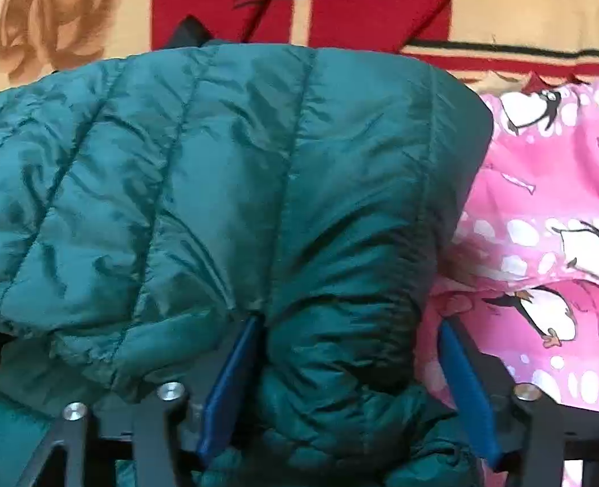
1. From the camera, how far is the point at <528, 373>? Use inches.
4.7 in
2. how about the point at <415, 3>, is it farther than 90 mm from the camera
yes
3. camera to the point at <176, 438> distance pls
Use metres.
0.066 m
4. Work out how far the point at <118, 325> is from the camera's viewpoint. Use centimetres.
10.0 cm
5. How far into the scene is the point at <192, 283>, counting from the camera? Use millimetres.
105 mm
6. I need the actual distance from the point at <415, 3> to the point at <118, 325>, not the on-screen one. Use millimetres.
257 mm
